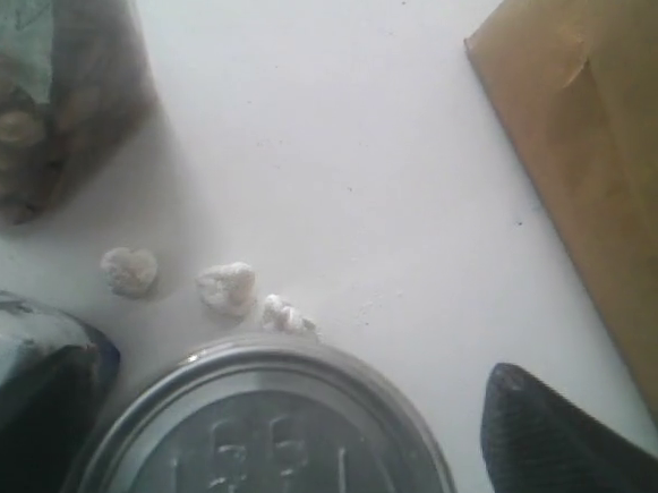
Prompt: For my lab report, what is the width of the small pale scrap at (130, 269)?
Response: 2.0 centimeters

